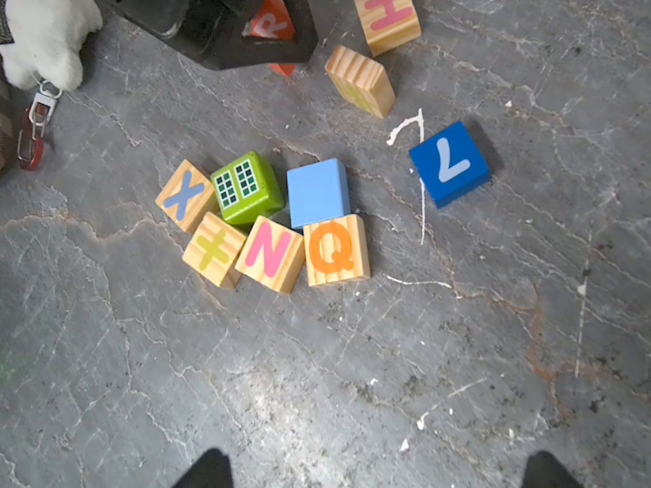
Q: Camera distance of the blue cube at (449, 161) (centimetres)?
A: 20.6 centimetres
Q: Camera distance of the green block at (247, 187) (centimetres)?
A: 22.6 centimetres
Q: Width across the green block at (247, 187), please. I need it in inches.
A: 1.3 inches
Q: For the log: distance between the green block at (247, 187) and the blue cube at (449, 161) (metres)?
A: 0.107 metres
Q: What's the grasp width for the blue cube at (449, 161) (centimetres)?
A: 3.0 centimetres
